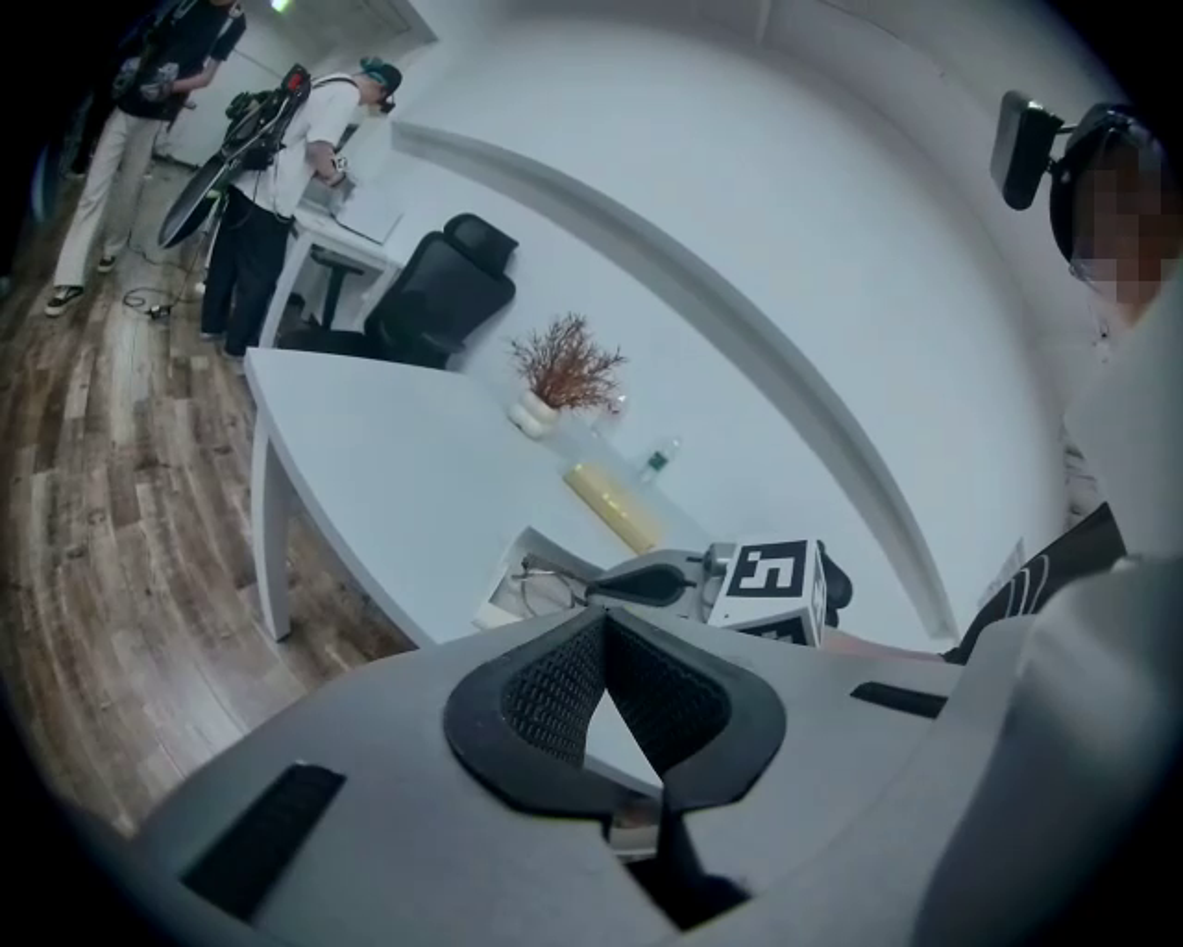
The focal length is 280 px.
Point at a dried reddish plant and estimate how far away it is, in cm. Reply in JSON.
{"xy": [561, 363], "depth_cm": 51.8}
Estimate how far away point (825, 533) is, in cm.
102.6
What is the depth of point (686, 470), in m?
1.086
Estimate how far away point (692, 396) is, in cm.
102.6
